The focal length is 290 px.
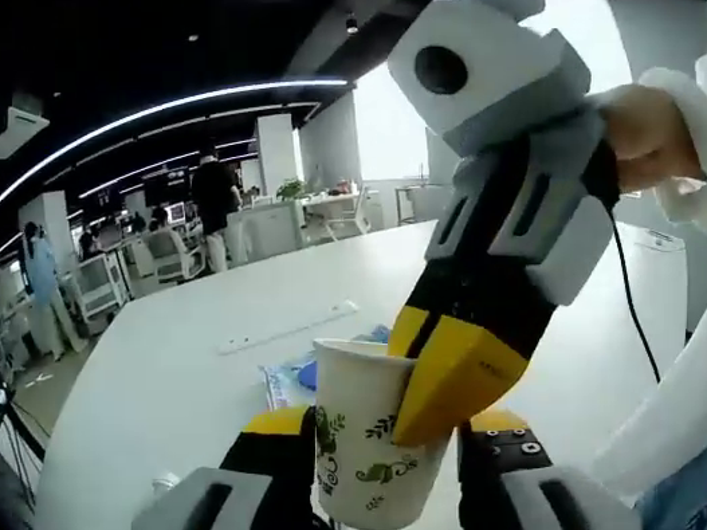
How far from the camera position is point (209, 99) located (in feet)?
12.514

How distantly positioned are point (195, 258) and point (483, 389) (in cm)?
310.0

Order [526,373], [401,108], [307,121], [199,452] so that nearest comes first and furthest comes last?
[199,452], [526,373], [401,108], [307,121]

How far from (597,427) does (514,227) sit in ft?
1.031

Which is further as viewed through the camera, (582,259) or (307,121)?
(307,121)

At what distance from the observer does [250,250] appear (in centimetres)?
164.0

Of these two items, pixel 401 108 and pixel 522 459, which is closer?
pixel 522 459

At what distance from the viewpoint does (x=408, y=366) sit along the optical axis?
0.085 m

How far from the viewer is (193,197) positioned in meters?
2.368

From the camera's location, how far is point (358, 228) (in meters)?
2.861

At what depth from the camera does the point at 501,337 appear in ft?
0.228

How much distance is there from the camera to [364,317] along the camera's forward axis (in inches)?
21.36

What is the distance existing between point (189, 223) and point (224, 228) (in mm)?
960

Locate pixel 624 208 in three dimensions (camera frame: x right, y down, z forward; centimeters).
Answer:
(191.3, -45.9, 130.0)

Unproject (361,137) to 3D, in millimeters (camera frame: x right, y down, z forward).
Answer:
(89, -2100, 4343)

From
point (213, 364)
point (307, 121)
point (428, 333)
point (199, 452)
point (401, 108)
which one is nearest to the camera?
point (428, 333)

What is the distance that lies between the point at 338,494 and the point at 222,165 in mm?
2784

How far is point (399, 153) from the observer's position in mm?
3651

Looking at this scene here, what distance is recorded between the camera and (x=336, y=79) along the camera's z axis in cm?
389.0

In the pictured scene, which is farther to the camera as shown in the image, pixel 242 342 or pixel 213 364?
pixel 242 342

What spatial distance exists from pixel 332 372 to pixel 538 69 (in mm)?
132

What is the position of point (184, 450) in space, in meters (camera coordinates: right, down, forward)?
(-0.230, 0.230, 0.260)

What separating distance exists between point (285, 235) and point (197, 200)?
4.443 ft
